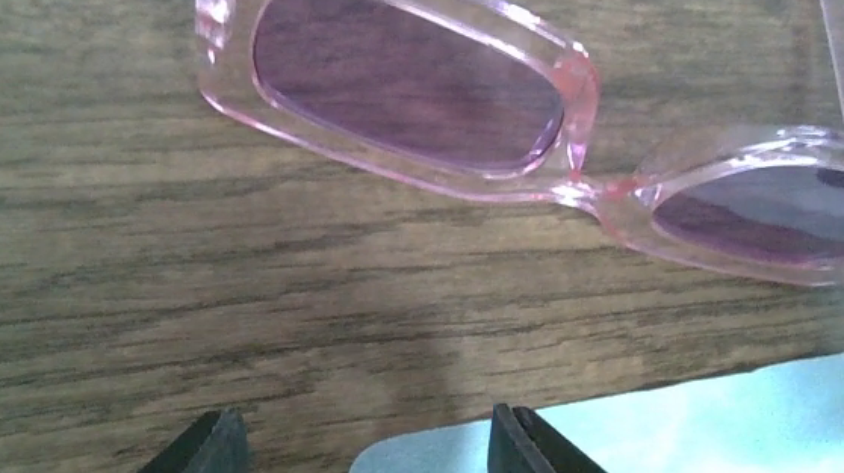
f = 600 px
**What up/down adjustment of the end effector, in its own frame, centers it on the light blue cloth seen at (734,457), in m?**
down by 0.022 m

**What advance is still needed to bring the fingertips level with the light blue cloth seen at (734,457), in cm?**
1.8 cm

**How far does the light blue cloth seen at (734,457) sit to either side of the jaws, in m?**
right by 0.075 m

